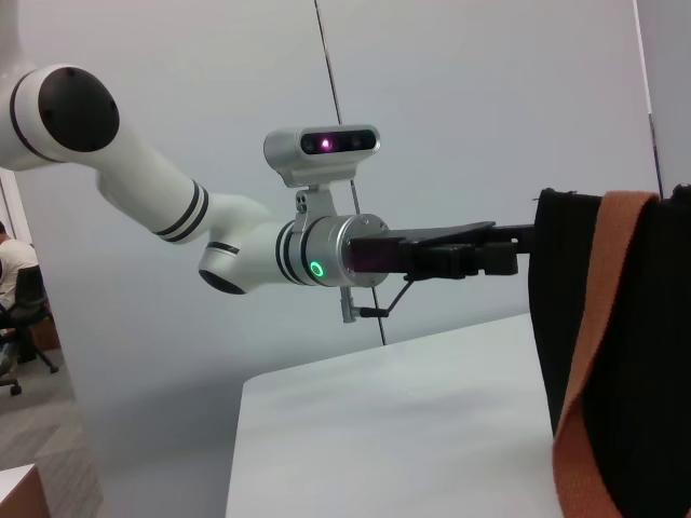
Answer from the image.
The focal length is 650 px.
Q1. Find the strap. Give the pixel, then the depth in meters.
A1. column 590, row 339, 0.305 m

